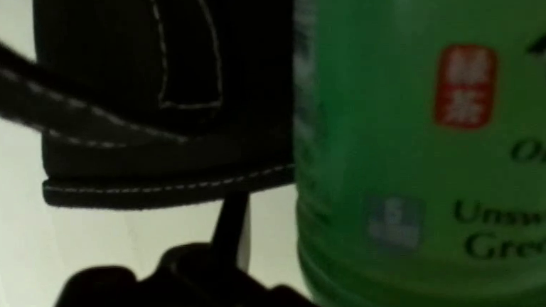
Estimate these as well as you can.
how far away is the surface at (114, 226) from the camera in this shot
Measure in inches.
17.9 in
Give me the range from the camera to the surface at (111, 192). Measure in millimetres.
197 mm
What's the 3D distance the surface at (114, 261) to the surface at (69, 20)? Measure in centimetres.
29.0 cm
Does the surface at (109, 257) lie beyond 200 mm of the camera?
yes
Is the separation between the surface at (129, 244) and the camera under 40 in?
yes
